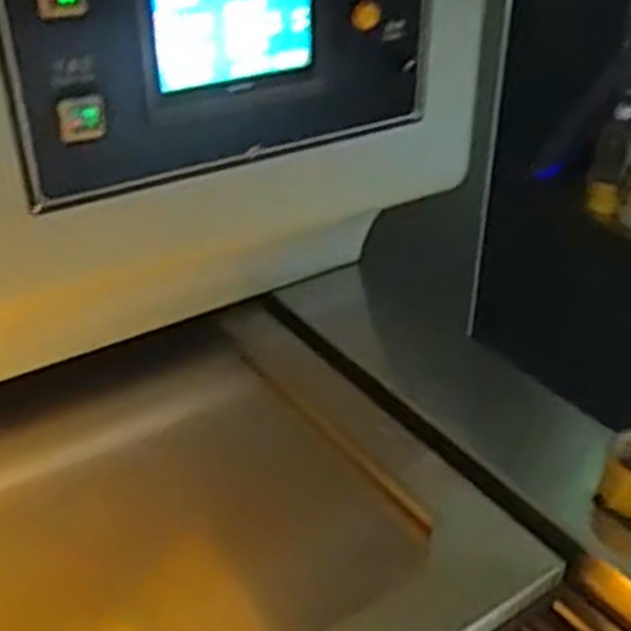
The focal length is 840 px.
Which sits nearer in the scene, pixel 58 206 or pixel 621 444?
pixel 58 206

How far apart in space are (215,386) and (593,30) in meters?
0.831

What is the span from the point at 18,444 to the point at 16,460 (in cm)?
2.1

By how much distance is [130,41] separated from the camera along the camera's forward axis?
72.3 cm

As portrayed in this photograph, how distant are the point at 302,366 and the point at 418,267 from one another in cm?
67.6

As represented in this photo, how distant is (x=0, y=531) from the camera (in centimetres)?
105.2

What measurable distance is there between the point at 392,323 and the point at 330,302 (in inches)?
26.11

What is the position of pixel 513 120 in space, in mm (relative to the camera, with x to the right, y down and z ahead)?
(364, -359, 1519)

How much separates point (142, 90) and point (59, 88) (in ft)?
0.229

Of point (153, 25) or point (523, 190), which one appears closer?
point (153, 25)

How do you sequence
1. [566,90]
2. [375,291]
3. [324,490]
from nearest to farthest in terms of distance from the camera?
1. [324,490]
2. [566,90]
3. [375,291]

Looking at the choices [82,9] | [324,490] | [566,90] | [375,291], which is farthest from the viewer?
[375,291]

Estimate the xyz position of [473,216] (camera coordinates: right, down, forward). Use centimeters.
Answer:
(31.4, -19.7, 164.7)

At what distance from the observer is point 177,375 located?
3.742 ft

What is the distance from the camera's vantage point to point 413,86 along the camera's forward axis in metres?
0.922

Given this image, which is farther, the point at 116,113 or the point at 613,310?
the point at 613,310

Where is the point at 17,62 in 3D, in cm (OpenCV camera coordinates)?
(-23.6, -20.1, 69.1)

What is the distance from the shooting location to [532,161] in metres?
1.545

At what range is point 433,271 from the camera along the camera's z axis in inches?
68.54

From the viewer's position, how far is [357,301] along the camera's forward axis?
122.0 centimetres

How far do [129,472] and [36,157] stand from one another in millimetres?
497

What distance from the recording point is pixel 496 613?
787mm

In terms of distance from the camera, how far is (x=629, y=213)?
1.393 metres
